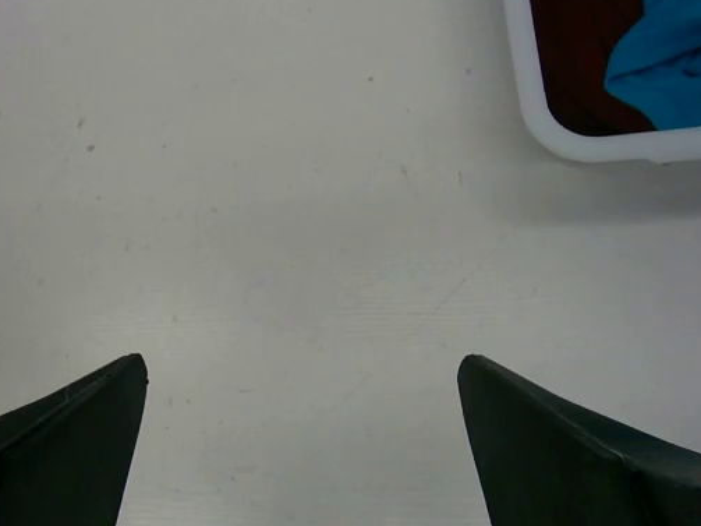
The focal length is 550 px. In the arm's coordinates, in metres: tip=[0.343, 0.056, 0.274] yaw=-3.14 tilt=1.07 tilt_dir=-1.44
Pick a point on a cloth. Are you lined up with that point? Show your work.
Cloth: pixel (675, 69)
Where the gripper would land, going straight down: (384, 389)
Gap right in the picture: about 0.178 m
Gap up in the picture: about 0.180 m
Picture right, in the arm's axes = (cos(yaw), sin(yaw)) = (cos(-3.14), sin(-3.14)) = (-1.000, -0.002)
Picture up, in the arm's axes = (-sin(yaw), cos(yaw)) = (0.002, -1.000)
Move = gap right * picture right + gap up * picture up = 0.178 * (-1.000, -0.002) + 0.180 * (0.002, -1.000) = (-0.178, -0.180) m
Goal = tip + move = (0.343, 0.056) + (-0.178, -0.180) = (0.165, -0.124) m
Distance to move = sqrt((-0.178)^2 + (-0.180)^2) = 0.253 m
Lined up (within 0.02 m)? 0.253 >= 0.02, so no
